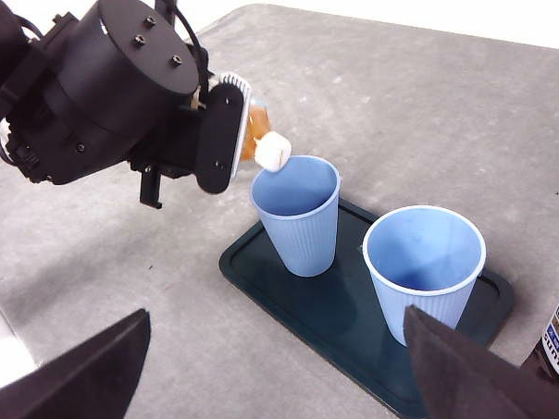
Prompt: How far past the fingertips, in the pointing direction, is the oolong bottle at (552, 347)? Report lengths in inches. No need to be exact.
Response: Around 4 in.

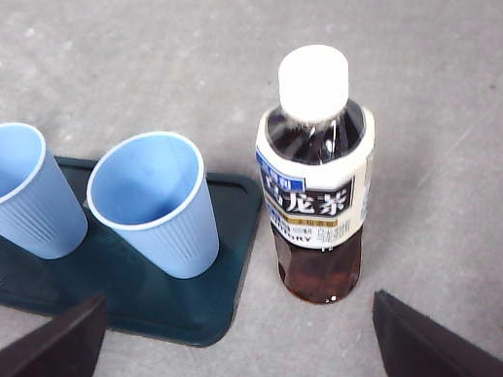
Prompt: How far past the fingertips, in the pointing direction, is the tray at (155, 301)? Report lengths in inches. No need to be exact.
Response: Around 8 in.

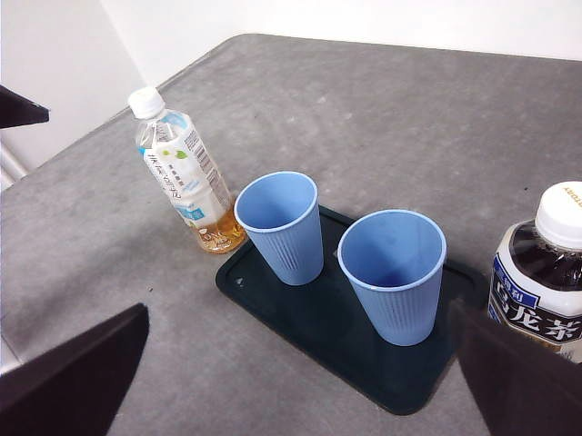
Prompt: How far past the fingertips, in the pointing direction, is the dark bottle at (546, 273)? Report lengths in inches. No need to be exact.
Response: Around 3 in.

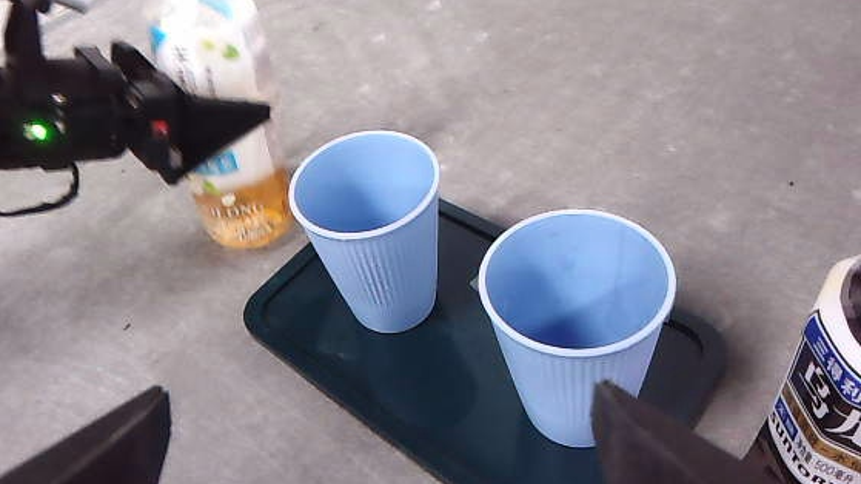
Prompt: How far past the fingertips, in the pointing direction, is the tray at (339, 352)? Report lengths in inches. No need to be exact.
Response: Around 11 in.

